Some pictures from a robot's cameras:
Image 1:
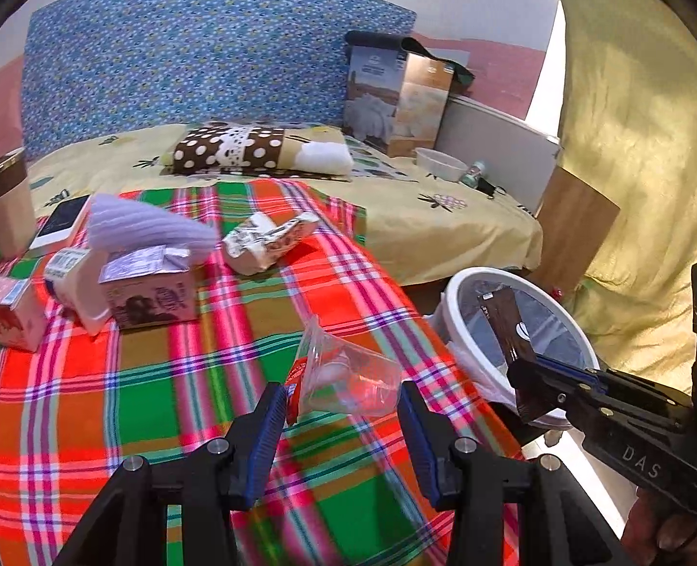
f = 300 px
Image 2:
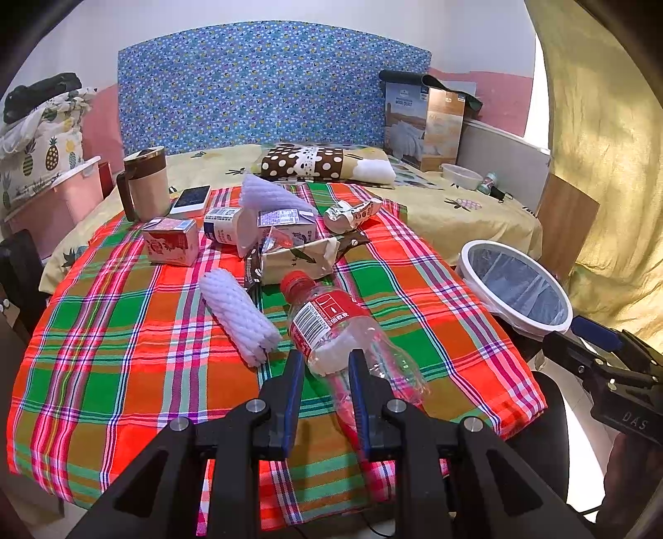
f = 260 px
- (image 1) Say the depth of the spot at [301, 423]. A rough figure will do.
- about 7 inches
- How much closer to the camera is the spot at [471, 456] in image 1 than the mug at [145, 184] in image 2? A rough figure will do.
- 11 inches
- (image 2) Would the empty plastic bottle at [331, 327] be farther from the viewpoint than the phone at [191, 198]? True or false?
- false
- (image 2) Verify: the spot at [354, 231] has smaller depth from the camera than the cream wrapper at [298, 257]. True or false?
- false
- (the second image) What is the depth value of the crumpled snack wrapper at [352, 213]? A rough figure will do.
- about 14 inches
